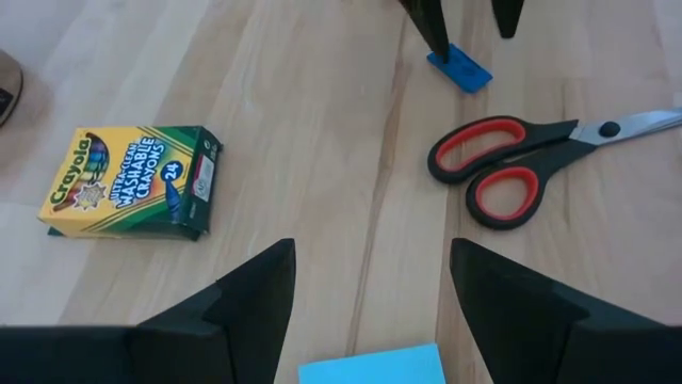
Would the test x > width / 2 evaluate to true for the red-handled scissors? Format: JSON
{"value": "yes"}

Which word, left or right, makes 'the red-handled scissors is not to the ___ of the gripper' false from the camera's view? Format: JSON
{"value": "right"}

